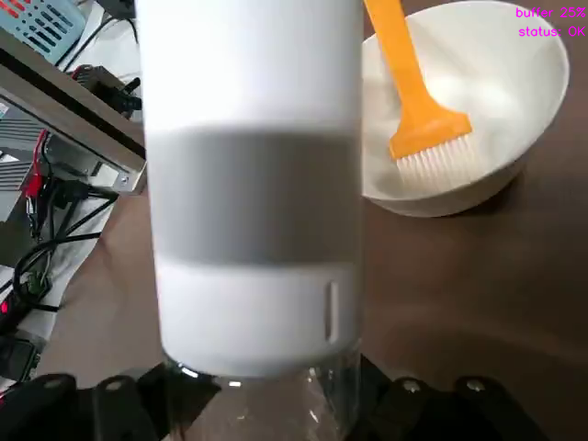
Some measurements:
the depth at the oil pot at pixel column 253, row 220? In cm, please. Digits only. 8.0
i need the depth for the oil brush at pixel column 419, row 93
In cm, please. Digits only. 19.1
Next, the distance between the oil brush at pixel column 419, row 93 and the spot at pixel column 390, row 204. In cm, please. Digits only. 6.6
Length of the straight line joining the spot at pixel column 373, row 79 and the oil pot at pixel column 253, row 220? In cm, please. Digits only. 17.1
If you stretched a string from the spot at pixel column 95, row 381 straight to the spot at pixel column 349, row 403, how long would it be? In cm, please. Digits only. 26.0
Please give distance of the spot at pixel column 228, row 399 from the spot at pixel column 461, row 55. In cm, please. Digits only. 20.7
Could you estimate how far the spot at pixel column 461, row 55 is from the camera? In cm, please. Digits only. 19.7
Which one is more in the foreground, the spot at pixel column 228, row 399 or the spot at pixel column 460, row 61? spot at pixel column 228, row 399
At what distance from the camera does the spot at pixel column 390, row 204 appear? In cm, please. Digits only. 17.5
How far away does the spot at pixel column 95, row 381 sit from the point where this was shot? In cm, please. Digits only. 27.6
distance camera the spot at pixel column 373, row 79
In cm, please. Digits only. 21.5
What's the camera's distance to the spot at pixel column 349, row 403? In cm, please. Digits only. 9.4
